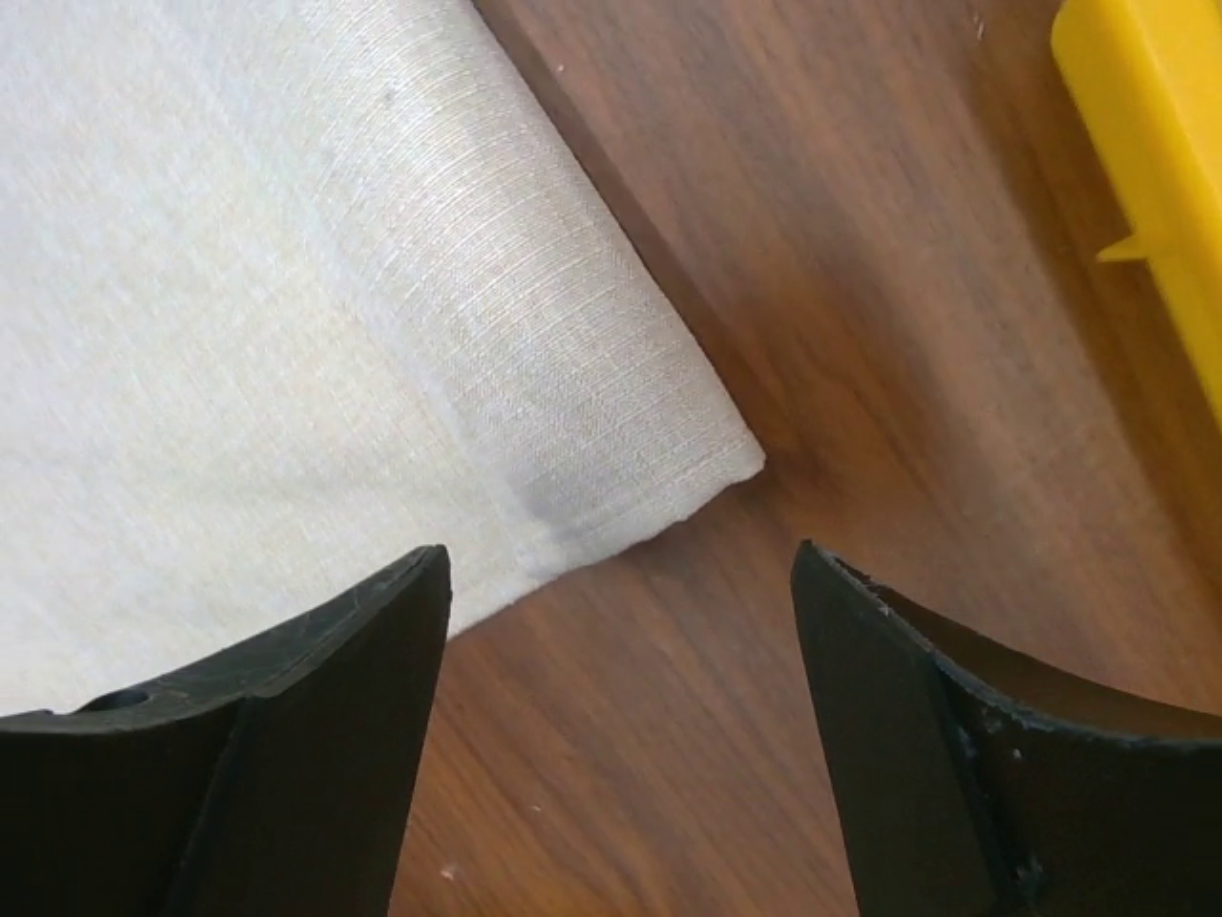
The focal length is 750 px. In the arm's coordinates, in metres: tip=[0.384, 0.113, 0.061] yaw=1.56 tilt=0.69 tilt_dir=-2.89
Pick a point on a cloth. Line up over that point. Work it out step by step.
Cloth: pixel (333, 323)
Going straight down, the gripper lands at: (641, 528)
Gap right in the picture ≈ -0.091 m
Gap up in the picture ≈ 0.045 m
Picture right, in the arm's axes = (cos(yaw), sin(yaw)) = (cos(1.56), sin(1.56)) = (0.011, 1.000)
Picture up, in the arm's axes = (-sin(yaw), cos(yaw)) = (-1.000, 0.011)
Move = gap right × picture right + gap up × picture up = -0.091 × (0.011, 1.000) + 0.045 × (-1.000, 0.011) = (-0.046, -0.091) m
Target = tip + move = (0.384, 0.113) + (-0.046, -0.091) = (0.338, 0.022) m
Length of the move = √((-0.046)² + (-0.091)²) = 0.102 m
Lined up before moving (within 0.02 m)? 0.102 ≥ 0.02, so no
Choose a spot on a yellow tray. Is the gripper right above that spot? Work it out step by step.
Yellow tray: pixel (1138, 62)
Going straight down, the gripper lands at: (641, 528)
Gap right in the picture ≈ 0.077 m
Gap up in the picture ≈ 0.083 m
Picture right, in the arm's axes = (cos(yaw), sin(yaw)) = (cos(1.56), sin(1.56)) = (0.011, 1.000)
Picture up, in the arm's axes = (-sin(yaw), cos(yaw)) = (-1.000, 0.011)
Move = gap right × picture right + gap up × picture up = 0.077 × (0.011, 1.000) + 0.083 × (-1.000, 0.011) = (-0.082, 0.078) m
Target = tip + move = (0.384, 0.113) + (-0.082, 0.078) = (0.302, 0.191) m
Length of the move = √((-0.082)² + 0.078²) = 0.113 m
Lined up (within 0.02 m)? 0.113 ≥ 0.02, so no
